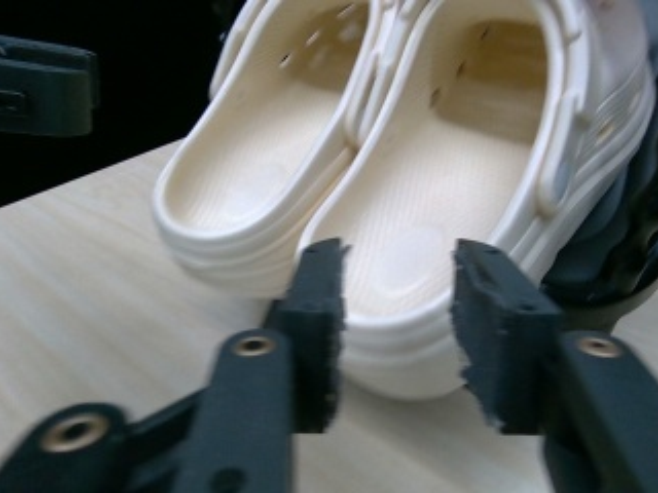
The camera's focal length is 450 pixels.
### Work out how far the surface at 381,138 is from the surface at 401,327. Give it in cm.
roughly 9.1 cm

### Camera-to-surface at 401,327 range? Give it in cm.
I'd say 14.9 cm.

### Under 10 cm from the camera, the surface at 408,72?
no

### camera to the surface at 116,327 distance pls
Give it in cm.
About 33.1 cm from the camera.

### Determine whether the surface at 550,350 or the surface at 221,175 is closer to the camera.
The surface at 550,350, by the look of it.

